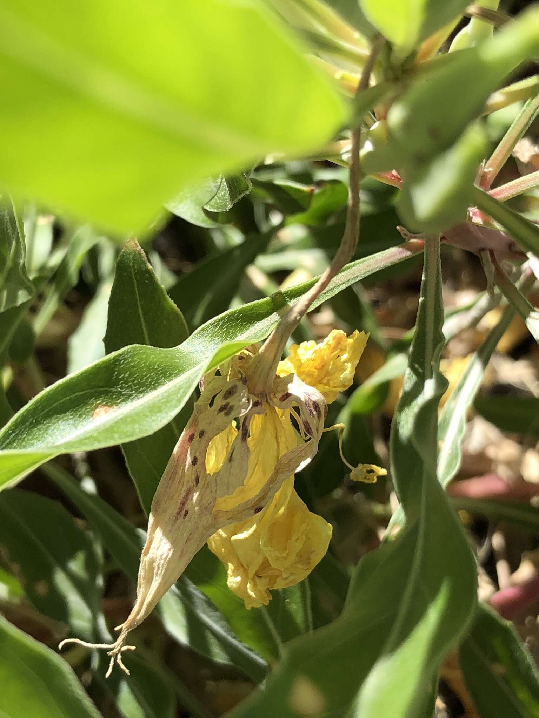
Operator: Estimate how far from the lens the yellow petal seen at (272,547) is. A rough figure will do. Reply in plain English.
Robot: Maybe 156mm.
Operator: Width across the yellow petal seen at (272,547), please. A rough figure will do. Reply in plain English.
Robot: 18mm wide.
Operator: Could you estimate how far the plant stem seen at (338,262) is from the camera? A rough figure will do. Reply in plain English.
Robot: It's 133mm away.
